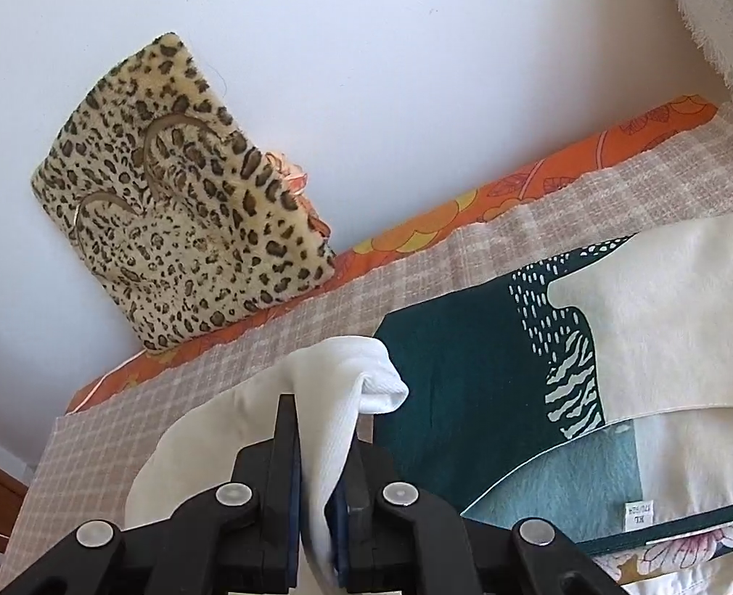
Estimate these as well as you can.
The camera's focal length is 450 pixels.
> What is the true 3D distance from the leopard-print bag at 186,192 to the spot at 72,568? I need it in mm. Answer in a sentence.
Measured point to point, the leopard-print bag at 186,192 and the spot at 72,568 are 493 mm apart.
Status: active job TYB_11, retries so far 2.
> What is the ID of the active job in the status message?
The active job's ID is TYB_11.
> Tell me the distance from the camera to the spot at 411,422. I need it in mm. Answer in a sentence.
The spot at 411,422 has a depth from the camera of 249 mm.
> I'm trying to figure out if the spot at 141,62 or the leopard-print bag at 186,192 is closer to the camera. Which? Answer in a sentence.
In this photo, of the spot at 141,62 and the leopard-print bag at 186,192, the one closer to the camera is the spot at 141,62.
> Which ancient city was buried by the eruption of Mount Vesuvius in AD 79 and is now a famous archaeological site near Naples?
That city is Pompeii.
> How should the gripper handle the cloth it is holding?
Keep a gentle but firm hold and lift it slowly so the fabric doesn't snag or stretch.
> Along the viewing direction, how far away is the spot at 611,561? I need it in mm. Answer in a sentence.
The camera depth at the spot at 611,561 is 143 mm.
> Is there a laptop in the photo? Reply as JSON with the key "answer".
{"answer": "no"}
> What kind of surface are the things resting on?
They are on a surface covered with checked fabric, next to a pale wall.
